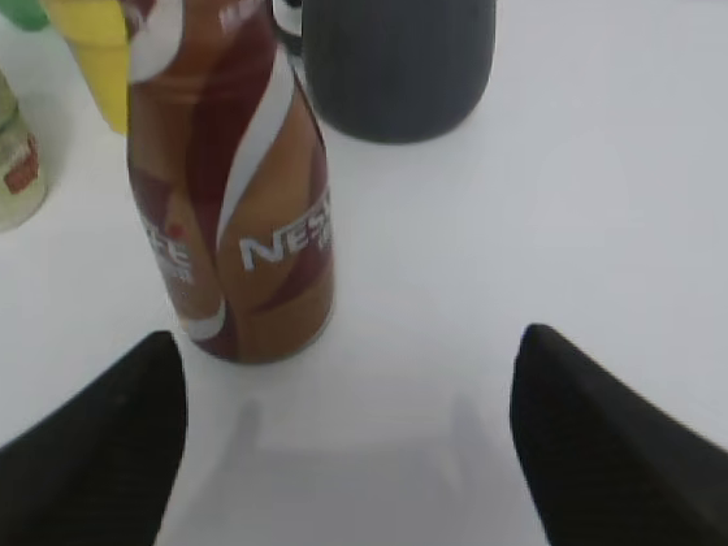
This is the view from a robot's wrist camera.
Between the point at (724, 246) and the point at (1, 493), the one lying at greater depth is the point at (724, 246).
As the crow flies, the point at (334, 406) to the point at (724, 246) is 16.1 centimeters.
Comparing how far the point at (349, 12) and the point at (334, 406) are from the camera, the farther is the point at (349, 12).
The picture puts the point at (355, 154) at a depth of 28.6 centimeters.
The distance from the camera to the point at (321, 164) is 17.7 centimeters.
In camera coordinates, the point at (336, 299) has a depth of 23.1 centimeters.
